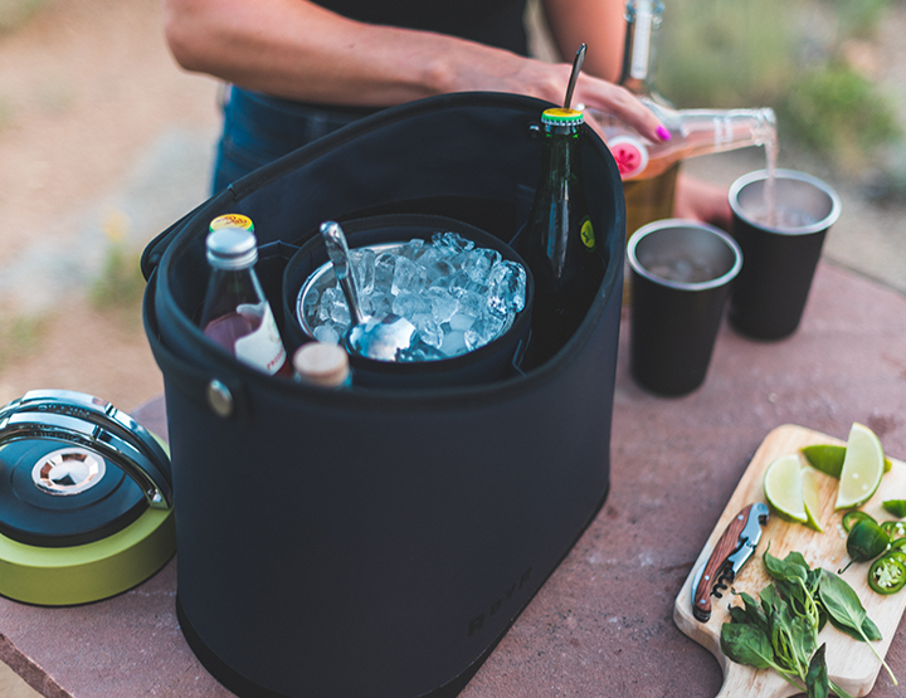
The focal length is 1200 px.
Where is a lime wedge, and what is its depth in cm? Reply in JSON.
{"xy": [831, 458], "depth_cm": 81.0}
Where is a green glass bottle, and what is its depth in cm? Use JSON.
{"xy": [561, 239], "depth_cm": 76.5}
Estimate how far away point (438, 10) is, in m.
0.991
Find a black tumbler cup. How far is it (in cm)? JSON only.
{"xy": [677, 301], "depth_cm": 83.4}
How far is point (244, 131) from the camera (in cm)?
102.6
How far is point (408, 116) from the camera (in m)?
0.756
